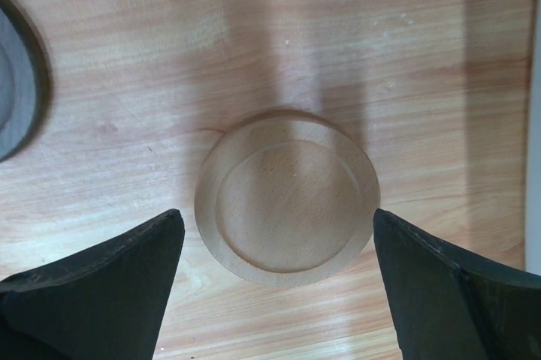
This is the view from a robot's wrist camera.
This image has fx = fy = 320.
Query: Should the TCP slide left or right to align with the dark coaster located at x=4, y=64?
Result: Looks like left.
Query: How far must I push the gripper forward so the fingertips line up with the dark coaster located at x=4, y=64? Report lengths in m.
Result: Roughly 0.04 meters.
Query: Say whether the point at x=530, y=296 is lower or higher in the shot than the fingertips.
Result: In the shot, the point at x=530, y=296 appears lower than the fingertips.
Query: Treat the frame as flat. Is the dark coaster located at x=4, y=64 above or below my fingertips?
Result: In the frame, the dark coaster located at x=4, y=64 is above the fingertips.
